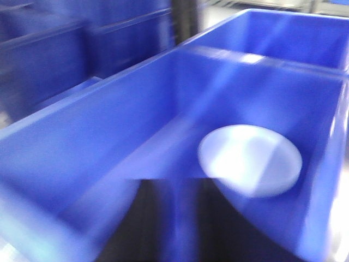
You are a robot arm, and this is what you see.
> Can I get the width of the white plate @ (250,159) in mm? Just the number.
173
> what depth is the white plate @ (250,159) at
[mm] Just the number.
502
